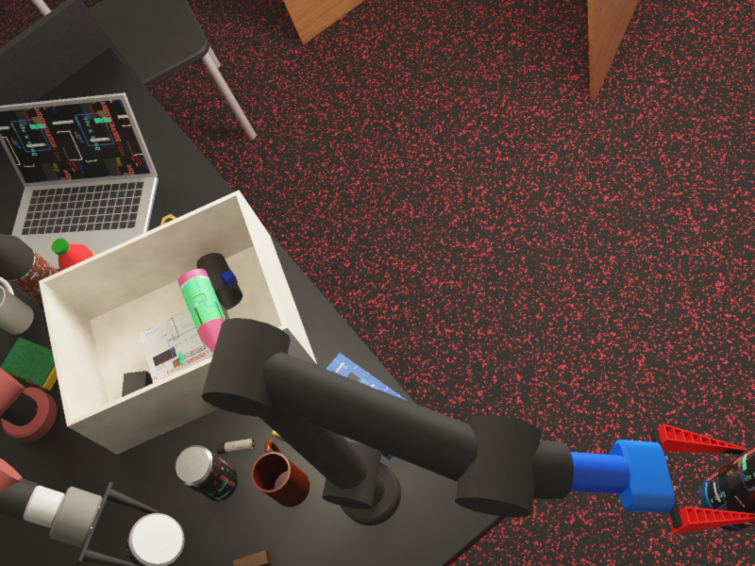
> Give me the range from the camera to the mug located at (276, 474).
roughly 151 cm
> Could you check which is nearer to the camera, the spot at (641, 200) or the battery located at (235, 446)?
the battery located at (235, 446)
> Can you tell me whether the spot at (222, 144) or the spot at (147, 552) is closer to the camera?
the spot at (147, 552)
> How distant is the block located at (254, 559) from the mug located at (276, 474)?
roughly 14 cm
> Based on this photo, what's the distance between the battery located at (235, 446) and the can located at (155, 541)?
roughly 23 cm
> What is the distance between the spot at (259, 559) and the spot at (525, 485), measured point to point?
roughly 72 cm
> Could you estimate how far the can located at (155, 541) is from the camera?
roughly 138 cm
